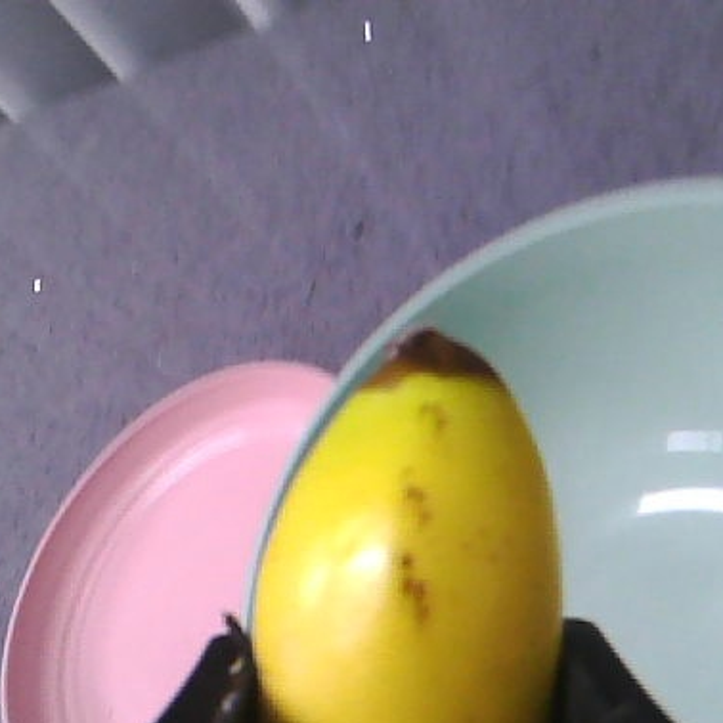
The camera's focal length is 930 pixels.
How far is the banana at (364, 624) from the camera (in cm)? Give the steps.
Physical size ~ 3.5 cm
Endpoints: (255, 622), (561, 628)
Size in the image = sqrt((561 - 255)**2 + (628 - 622)**2) = 306 px
Depth = focal length * physical size / size in the image = 930 * 3.5 / 306 = 10.6 cm
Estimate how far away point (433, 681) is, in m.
0.096
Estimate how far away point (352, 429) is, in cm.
11.1
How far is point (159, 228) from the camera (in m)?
0.623
